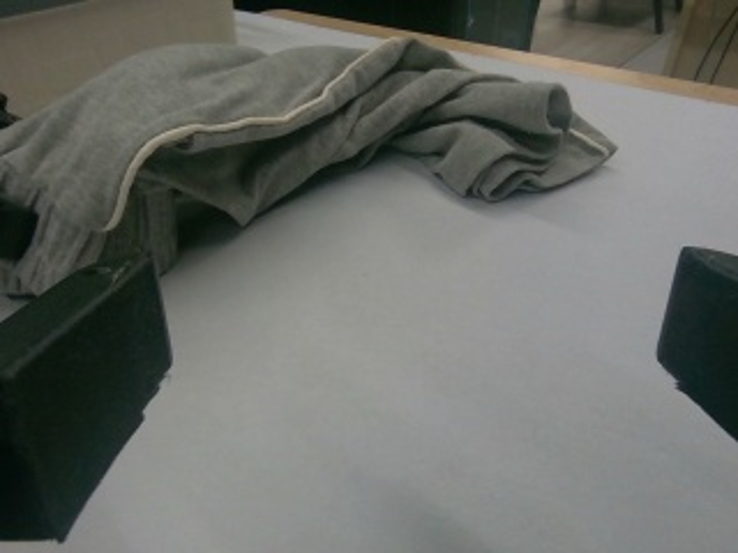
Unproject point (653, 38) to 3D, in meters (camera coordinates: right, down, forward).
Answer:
(1.602, -1.343, 2.768)

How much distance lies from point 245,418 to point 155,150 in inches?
4.40

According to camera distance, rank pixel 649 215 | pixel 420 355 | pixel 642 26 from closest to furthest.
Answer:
1. pixel 420 355
2. pixel 649 215
3. pixel 642 26

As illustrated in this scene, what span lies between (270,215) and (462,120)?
0.119 metres

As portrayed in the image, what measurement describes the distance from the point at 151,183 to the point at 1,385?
0.576 ft

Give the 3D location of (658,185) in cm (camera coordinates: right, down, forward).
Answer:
(16.5, -5.2, 28.1)

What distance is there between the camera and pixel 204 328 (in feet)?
0.702

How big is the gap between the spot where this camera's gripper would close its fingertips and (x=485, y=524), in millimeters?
76

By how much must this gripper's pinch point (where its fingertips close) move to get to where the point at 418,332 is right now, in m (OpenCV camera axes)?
(0.010, 0.017, 0.093)

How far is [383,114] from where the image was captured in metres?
0.261

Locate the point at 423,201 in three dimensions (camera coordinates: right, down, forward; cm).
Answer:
(3.1, -4.2, 28.2)

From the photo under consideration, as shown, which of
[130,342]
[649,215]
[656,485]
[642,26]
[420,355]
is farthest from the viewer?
[642,26]

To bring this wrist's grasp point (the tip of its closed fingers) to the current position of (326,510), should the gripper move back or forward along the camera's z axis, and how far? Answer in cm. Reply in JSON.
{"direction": "forward", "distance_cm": 3.8}

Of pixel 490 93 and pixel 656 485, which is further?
pixel 490 93

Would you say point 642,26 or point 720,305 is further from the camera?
point 642,26

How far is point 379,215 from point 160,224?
0.362ft

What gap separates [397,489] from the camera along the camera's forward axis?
0.154m

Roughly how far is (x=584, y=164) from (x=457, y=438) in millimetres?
196

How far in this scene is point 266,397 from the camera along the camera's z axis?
0.185 meters

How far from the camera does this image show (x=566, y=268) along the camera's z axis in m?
0.231

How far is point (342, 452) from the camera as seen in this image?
166 millimetres

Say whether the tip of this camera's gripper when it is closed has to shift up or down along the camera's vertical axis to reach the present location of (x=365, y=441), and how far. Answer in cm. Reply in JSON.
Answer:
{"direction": "down", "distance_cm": 4.9}

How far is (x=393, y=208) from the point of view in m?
0.278

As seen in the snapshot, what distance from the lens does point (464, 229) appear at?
10.20 inches

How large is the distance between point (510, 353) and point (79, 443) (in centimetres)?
15.9

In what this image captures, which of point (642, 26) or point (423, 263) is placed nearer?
point (423, 263)

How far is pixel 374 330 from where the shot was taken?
20.7 cm
